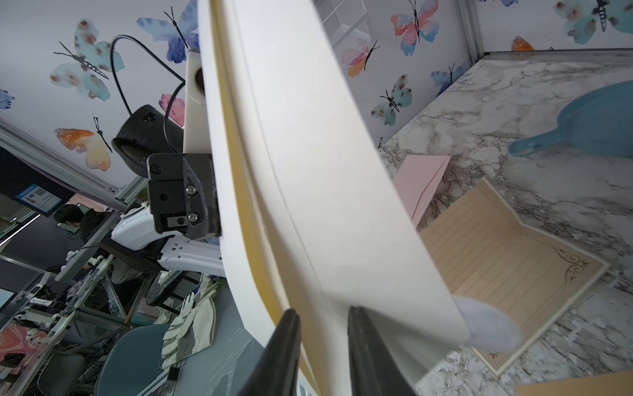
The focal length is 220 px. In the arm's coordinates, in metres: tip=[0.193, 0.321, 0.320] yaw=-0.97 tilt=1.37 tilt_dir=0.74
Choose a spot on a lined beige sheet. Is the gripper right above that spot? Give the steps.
Lined beige sheet: at (513, 253)
Spot straight below the gripper: below the picture
Gap right in the picture ≈ 0.139 m
Gap up in the picture ≈ 0.162 m
Picture right, in the arm's axes = (cos(yaw), sin(yaw)) = (cos(-0.97), sin(-0.97)) = (0.565, -0.825)
Picture up, in the arm's axes = (-sin(yaw), cos(yaw)) = (0.825, 0.565)
Move = gap right × picture right + gap up × picture up = 0.139 × (0.565, -0.825) + 0.162 × (0.825, 0.565) = (0.212, -0.023) m
Goal = tip + move = (0.193, 0.321) + (0.212, -0.023) = (0.405, 0.298) m
Distance to move = √(0.212² + (-0.023)²) = 0.213 m
Lined up (within 0.02 m)? 0.213 ≥ 0.02, so no
